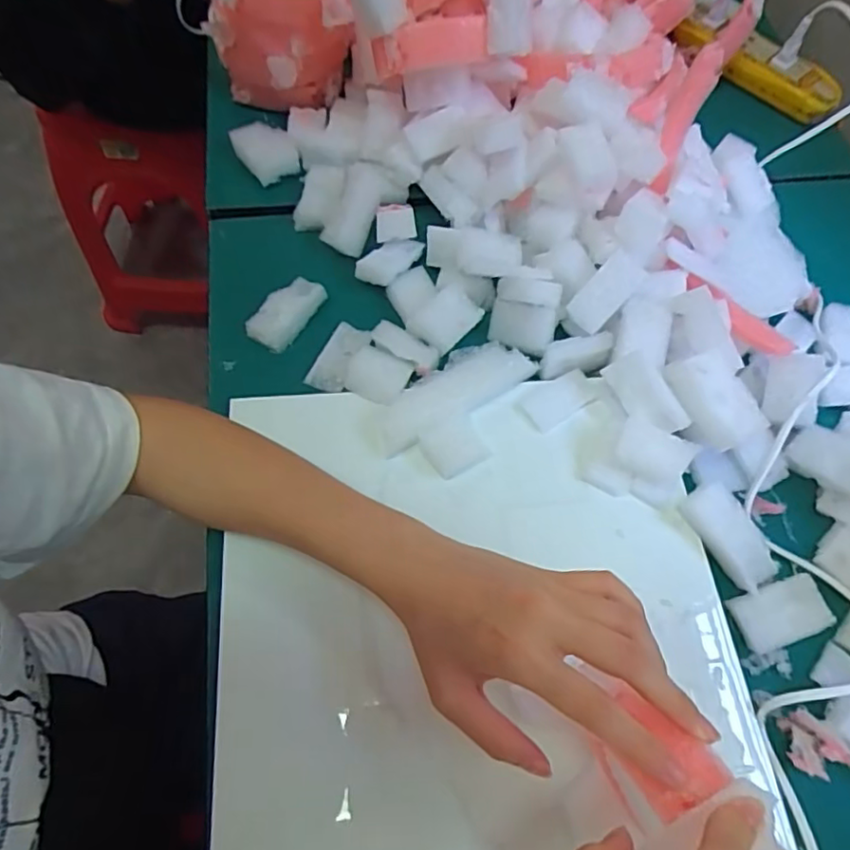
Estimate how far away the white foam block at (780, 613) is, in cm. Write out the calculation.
Endpoints: (739, 631), (823, 597)
Physical span ~ 5.5 cm
Span in the image = sqrt((823 - 739)**2 + (631 - 597)**2) = 91 px
Focal length ~ 610 px
Depth = focal length * physical span / span in the image = 610 * 5.5 / 91 = 36.9 cm
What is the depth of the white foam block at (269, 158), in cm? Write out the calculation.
Endpoints: (253, 122), (278, 181)
Physical span ~ 5.3 cm
Span in the image = sqrt((278 - 253)**2 + (181 - 122)**2) = 64 px
Depth = focal length * physical span / span in the image = 610 * 5.3 / 64 = 50.5 cm
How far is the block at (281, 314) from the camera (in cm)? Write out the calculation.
Endpoints: (311, 281), (259, 344)
Physical span ~ 5.9 cm
Span in the image = sqrt((311 - 259)**2 + (344 - 281)**2) = 82 px
Depth = focal length * physical span / span in the image = 610 * 5.9 / 82 = 43.9 cm
